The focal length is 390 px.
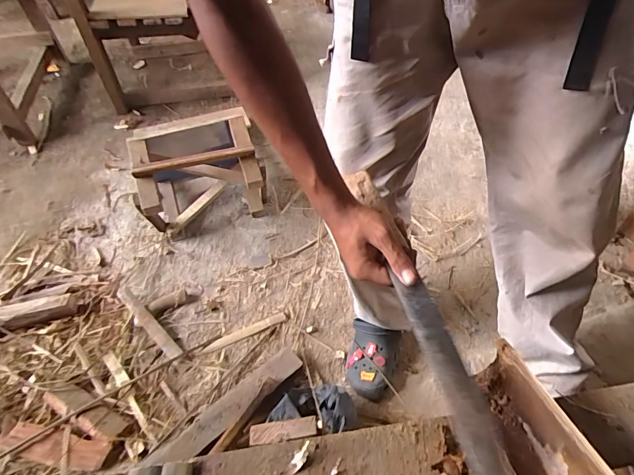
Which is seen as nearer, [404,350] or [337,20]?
[337,20]

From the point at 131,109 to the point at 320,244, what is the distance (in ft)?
3.37

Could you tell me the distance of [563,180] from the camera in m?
0.46

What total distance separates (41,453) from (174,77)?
145.6cm

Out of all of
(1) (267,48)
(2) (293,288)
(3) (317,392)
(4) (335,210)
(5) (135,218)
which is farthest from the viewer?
(5) (135,218)

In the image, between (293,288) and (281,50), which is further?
(293,288)

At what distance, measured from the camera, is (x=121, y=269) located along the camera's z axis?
44.29 inches

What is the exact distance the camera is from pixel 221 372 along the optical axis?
91.6 centimetres

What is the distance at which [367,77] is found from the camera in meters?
0.49

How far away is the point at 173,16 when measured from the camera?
4.518 feet

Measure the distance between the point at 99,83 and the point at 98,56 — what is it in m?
0.37

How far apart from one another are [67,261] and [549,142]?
1.21 m

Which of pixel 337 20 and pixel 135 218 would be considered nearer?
pixel 337 20

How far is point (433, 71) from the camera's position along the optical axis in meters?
0.48

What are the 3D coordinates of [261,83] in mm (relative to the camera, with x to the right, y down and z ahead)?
(-57, -162, 398)

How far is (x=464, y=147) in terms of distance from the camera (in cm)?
134.7

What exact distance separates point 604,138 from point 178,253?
103.5 centimetres

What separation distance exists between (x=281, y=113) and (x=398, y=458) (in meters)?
0.35

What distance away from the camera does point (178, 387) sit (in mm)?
906

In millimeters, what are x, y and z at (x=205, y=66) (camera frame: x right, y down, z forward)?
(-500, -784, 1757)

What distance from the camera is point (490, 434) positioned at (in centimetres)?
30.3

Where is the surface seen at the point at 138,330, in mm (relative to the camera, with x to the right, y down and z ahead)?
(-413, 212, 982)

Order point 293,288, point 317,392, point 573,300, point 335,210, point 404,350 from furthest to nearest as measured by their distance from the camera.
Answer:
1. point 293,288
2. point 404,350
3. point 317,392
4. point 573,300
5. point 335,210
